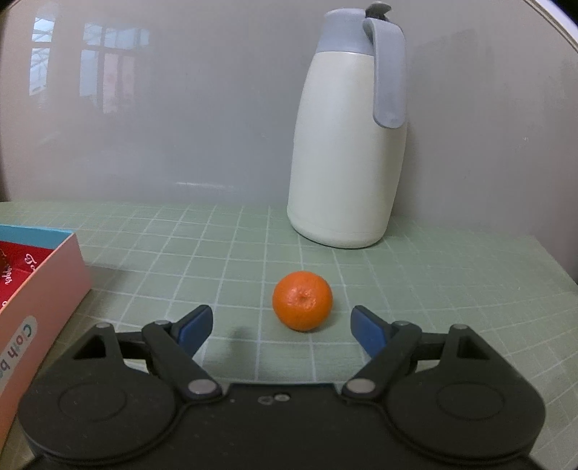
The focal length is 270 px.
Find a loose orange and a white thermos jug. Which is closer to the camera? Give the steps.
Loose orange: at (302, 300), depth ≈ 16.8 cm
White thermos jug: at (347, 152), depth ≈ 23.4 cm
Comparison: 16.8 < 23.4
Closer to the camera: loose orange
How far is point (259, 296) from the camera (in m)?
0.21
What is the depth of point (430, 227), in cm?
36.4
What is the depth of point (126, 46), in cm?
26.5
